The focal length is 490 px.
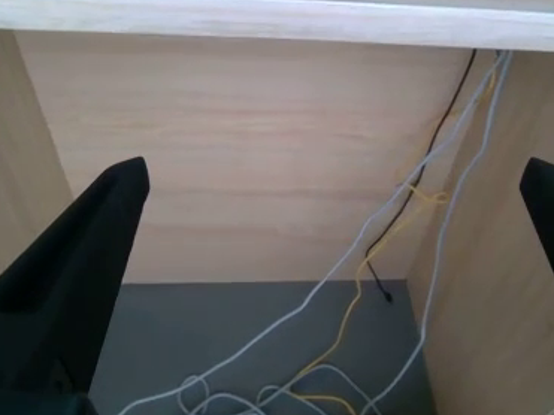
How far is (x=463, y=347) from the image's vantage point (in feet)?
2.950

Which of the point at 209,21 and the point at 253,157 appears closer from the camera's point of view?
the point at 209,21

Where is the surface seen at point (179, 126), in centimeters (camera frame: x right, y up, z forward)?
(-16.6, 13.6, 84.9)

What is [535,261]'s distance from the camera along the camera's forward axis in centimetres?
67.4

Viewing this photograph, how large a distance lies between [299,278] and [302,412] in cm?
30.3

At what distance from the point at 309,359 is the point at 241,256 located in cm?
26.9

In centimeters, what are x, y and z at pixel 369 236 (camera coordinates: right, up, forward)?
(20.2, -6.7, 107.5)

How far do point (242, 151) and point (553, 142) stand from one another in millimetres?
500

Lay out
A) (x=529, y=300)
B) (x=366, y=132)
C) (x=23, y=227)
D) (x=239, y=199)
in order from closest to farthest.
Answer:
(x=529, y=300)
(x=23, y=227)
(x=366, y=132)
(x=239, y=199)

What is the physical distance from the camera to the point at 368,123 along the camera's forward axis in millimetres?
853

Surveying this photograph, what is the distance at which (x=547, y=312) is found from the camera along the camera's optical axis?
64.7 centimetres

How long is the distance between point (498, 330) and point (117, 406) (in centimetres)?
73.5

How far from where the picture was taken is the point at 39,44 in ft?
2.410

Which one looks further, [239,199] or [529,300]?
[239,199]

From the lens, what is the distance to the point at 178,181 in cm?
94.5

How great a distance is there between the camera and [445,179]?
3.110ft

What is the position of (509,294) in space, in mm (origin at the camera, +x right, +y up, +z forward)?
(356, -135, 740)

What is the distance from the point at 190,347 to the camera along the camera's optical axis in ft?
3.542

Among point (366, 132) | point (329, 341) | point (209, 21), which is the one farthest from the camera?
point (329, 341)

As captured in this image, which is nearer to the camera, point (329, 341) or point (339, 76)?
point (339, 76)

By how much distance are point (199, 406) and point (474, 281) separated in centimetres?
59.1

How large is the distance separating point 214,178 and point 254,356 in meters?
0.403

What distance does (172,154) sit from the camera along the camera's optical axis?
89.4 cm
